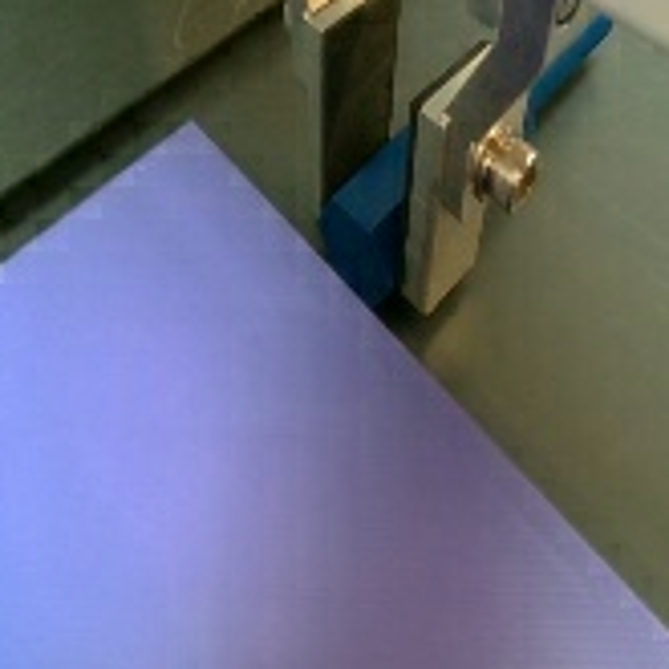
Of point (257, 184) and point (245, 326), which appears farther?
point (257, 184)

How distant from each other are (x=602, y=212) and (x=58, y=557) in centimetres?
14.0

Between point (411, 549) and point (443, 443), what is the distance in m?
0.01

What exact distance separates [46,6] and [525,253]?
131 mm

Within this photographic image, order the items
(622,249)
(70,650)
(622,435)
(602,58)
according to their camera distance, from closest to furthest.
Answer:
(70,650) < (622,435) < (622,249) < (602,58)

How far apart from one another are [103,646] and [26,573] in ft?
0.04

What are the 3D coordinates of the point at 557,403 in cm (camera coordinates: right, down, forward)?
(4.8, 1.1, 13.4)

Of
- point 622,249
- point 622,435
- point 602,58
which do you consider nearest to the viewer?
point 622,435

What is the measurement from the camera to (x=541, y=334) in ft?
0.47

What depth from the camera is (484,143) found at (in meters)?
0.12

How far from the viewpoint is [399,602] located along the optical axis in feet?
0.20

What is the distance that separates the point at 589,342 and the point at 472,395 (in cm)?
2.9

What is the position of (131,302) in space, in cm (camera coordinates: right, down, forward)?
(-2.6, -0.3, 8.2)

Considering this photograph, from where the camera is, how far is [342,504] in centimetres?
6.7

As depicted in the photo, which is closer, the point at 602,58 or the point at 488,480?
the point at 488,480

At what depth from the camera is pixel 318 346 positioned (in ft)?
0.25

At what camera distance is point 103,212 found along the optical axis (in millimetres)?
89

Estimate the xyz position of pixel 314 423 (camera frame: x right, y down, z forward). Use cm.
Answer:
(-0.2, 0.8, 7.2)

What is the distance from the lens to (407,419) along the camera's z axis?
7.2 cm

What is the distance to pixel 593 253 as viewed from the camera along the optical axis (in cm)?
15.3

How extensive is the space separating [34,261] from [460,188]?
74mm

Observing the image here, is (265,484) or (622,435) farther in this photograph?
(622,435)

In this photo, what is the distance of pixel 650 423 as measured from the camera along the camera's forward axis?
131 millimetres
